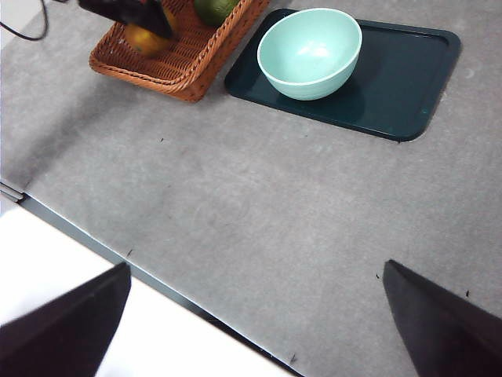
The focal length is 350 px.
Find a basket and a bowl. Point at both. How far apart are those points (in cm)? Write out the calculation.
Basket: at (205, 50), depth ≈ 44.5 cm
Bowl: at (309, 51), depth ≈ 46.0 cm
Difference across the image ≈ 13.3 cm
Depth difference = 46.0 − 44.5 = 1.5 cm
Total distance = √(difference across the image² + depth difference²) = √(13.3² + 1.5²) = 13.4 cm
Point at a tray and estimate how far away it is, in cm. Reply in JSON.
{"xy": [387, 100], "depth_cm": 41.2}
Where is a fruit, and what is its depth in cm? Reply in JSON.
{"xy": [213, 12], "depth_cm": 50.3}
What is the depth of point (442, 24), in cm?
44.5
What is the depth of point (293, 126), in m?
0.436
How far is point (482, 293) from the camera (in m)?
0.302
